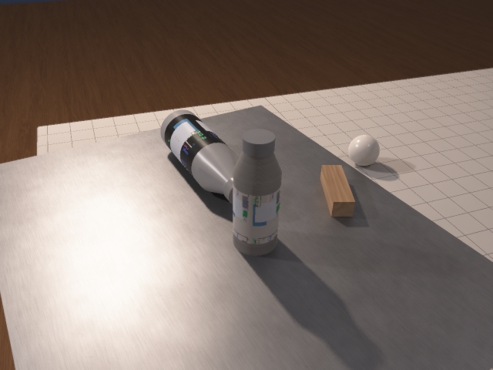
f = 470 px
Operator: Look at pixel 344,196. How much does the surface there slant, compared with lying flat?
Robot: roughly 0°
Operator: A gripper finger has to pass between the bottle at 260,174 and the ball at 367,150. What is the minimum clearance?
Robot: roughly 174 mm
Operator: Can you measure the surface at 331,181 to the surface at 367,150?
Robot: roughly 81 mm
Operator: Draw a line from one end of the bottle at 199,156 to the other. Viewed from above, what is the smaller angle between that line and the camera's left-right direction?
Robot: roughly 61°
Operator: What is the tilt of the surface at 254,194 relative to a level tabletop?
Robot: roughly 89°
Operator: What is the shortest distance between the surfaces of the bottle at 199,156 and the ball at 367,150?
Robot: roughly 151 mm
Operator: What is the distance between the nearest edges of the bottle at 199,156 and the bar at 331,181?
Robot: roughly 89 mm
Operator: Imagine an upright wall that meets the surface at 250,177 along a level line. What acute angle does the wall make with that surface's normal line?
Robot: roughly 67°
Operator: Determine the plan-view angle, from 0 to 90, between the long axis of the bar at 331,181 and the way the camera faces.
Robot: roughly 2°
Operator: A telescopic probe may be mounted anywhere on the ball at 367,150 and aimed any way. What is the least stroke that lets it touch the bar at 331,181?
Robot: roughly 33 mm
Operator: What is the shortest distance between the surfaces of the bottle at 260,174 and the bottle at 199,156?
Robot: roughly 24 mm
